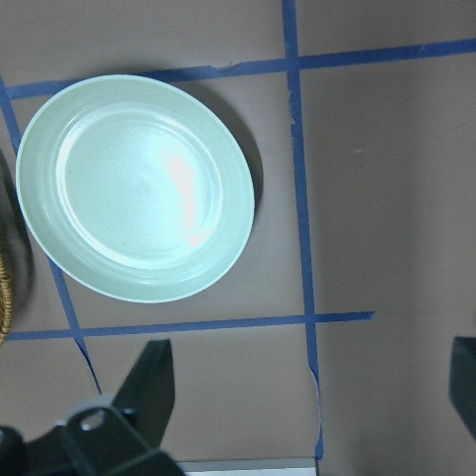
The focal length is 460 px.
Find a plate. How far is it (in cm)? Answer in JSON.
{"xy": [134, 182], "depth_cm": 39.5}
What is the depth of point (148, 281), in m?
0.425
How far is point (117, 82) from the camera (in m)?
0.348
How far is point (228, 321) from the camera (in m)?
0.458
